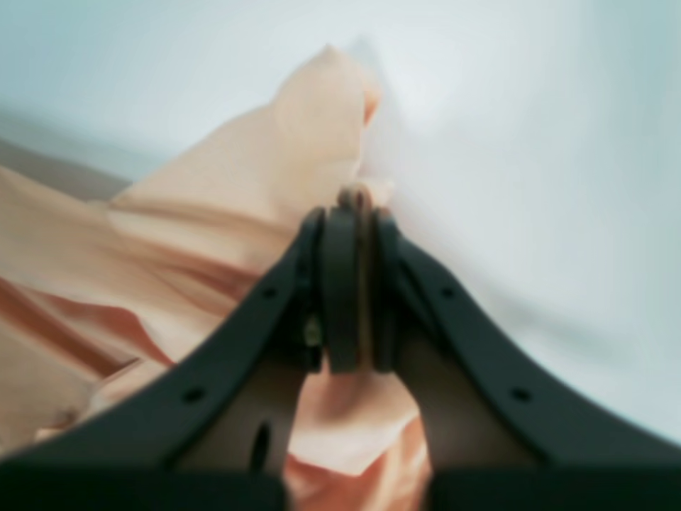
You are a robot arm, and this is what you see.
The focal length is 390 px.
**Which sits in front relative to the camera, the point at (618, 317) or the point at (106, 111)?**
The point at (618, 317)

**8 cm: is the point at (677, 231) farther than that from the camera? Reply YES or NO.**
YES

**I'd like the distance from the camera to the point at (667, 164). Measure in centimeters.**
About 13.9 cm

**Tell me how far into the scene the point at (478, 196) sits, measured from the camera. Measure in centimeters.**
About 17.0 cm

